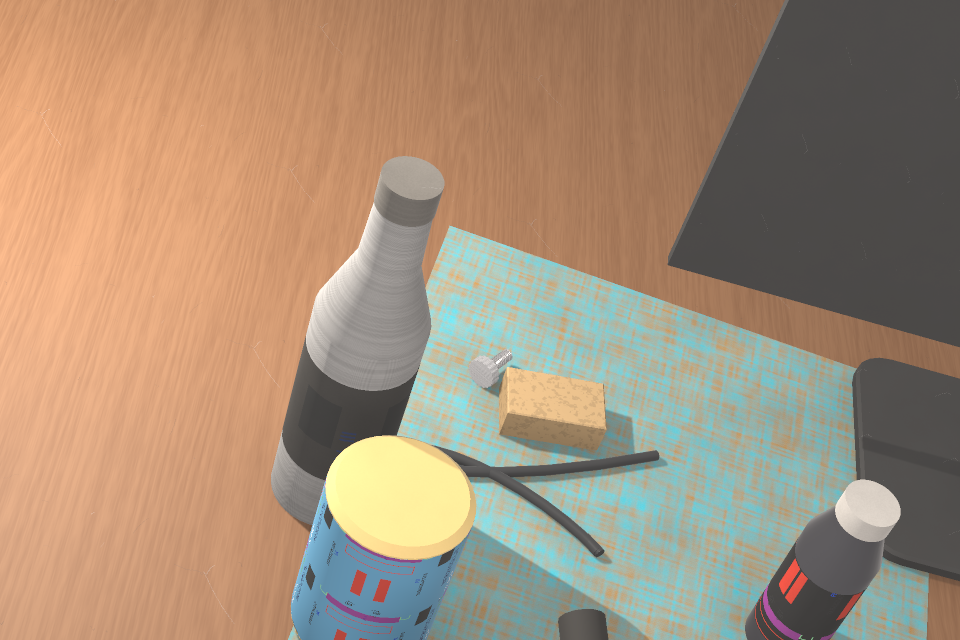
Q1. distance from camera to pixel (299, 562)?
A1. Roughly 34.3 inches

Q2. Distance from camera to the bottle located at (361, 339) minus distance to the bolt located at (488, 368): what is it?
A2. Roughly -7.4 inches

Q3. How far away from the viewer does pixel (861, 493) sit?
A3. Roughly 32.8 inches

